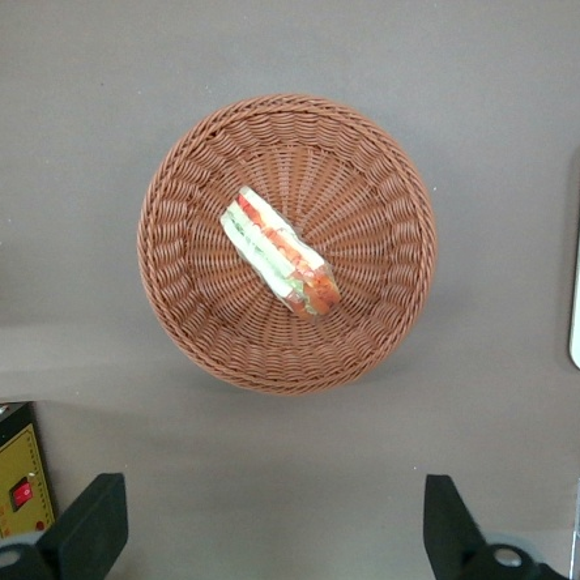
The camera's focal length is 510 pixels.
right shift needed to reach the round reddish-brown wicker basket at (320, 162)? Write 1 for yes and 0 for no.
1
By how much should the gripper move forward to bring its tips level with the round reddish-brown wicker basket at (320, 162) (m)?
0.384 metres
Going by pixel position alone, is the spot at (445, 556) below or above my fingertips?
below
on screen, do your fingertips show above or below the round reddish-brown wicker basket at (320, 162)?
below
